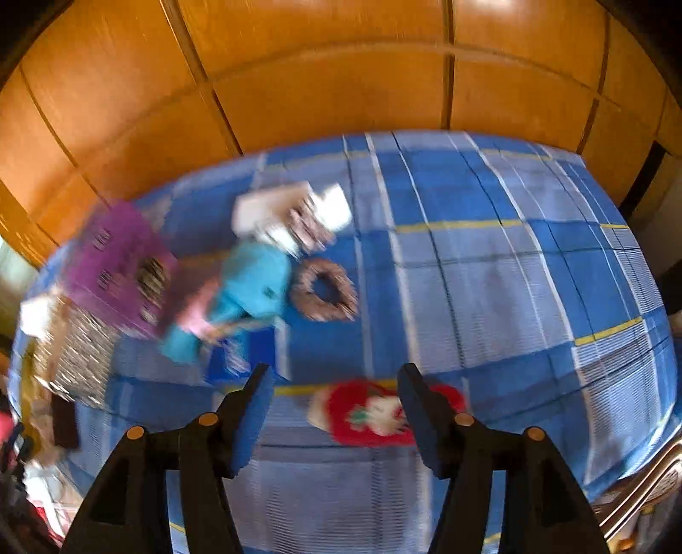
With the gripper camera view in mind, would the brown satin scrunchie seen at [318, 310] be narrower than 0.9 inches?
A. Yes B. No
B
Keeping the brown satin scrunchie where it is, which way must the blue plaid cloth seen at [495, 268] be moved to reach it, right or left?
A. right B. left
B
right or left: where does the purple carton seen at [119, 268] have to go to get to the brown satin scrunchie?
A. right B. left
A
